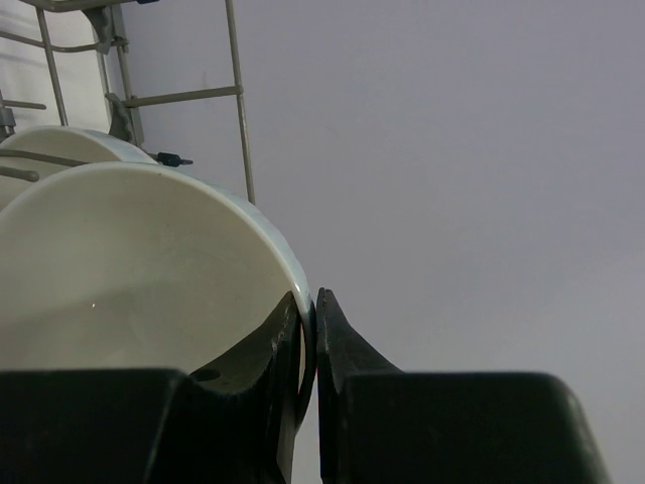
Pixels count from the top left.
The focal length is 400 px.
**Question:** Camera distance of pixel (606, 382) in centimetres?
**Answer:** 39.8 cm.

**Question:** Checking: how far is pixel (321, 91) from my camera right now in centimetres?
**Answer:** 38.6 cm.

**Question:** Which is closer to where the photo was taken from, pixel (523, 121) or pixel (414, 350)?
**Answer:** Pixel (523, 121).

